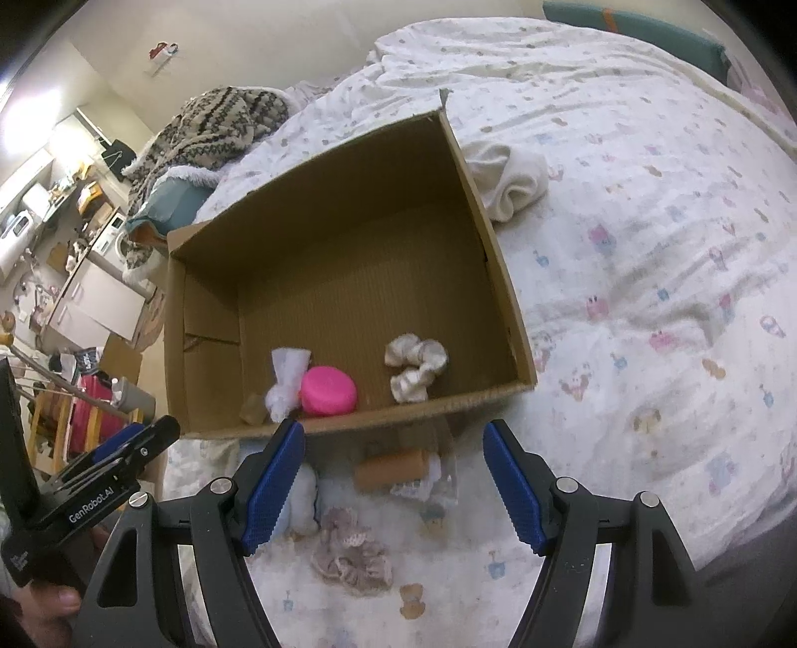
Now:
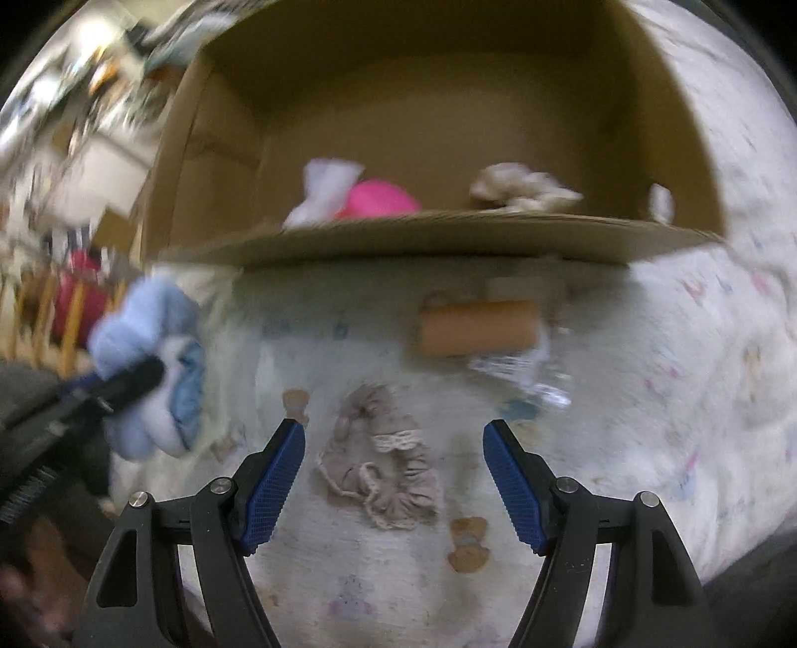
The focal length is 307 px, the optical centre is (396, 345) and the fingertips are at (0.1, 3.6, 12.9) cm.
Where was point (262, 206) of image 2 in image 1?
[248, 383]
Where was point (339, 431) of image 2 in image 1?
[323, 538]
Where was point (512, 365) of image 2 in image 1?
[417, 487]
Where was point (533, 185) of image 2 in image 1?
[418, 355]
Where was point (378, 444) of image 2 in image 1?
[343, 544]
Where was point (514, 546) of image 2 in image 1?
[441, 600]
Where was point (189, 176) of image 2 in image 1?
[191, 368]
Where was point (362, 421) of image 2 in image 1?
[335, 531]
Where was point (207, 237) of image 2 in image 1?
[217, 426]
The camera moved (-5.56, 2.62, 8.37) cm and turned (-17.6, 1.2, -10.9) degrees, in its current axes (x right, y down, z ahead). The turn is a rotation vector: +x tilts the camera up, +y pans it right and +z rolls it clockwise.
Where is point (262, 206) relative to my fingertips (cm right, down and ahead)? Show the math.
Same point in image 1: (248, 383)
Lens distortion: too large to triangulate
Estimated depth ≈ 21.7 cm
Right of the camera ≈ -11.0 cm
Down from the camera ≈ -11.5 cm
Offset = (right, down, depth) - fingertips = (-11.0, -11.5, 21.7) - (0.1, 3.6, 12.9) = (-11.1, -15.1, 8.8) cm
If I closed now, would that point be between the fingertips? no
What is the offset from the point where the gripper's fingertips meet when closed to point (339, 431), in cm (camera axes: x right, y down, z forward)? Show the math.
Same point in image 1: (323, 538)
Lens distortion: too large to triangulate
Estimated depth ≈ 15.8 cm
Right of the camera ≈ -3.1 cm
Down from the camera ≈ 4.6 cm
Offset = (right, down, depth) - fingertips = (-3.1, 4.6, 15.8) - (0.1, 3.6, 12.9) = (-3.2, 1.0, 2.9) cm
If I closed now, would that point be between the fingertips? no
